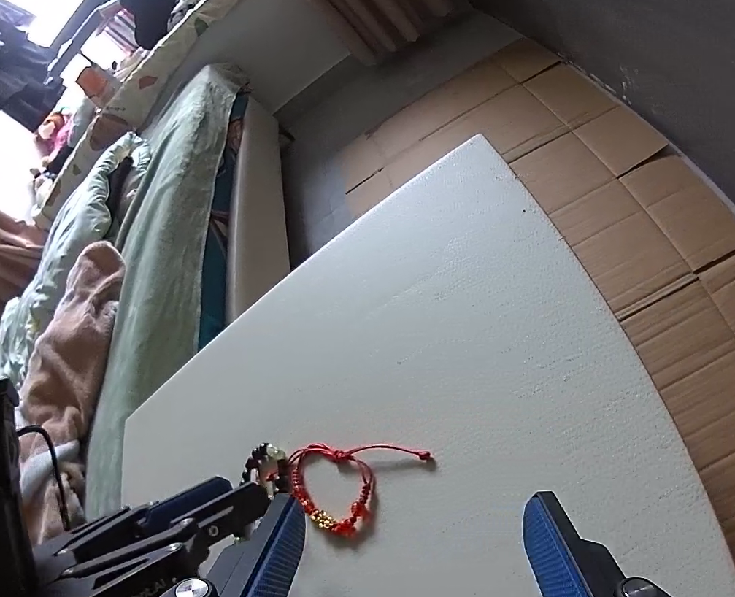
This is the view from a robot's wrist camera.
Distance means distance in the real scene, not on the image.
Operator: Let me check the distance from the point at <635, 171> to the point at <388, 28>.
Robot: Looks like 41.1 in.
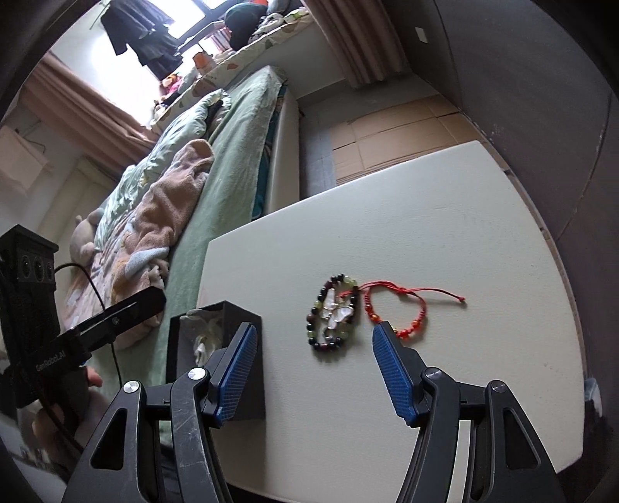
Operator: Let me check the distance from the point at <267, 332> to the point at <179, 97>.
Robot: Looks like 76.8 in.
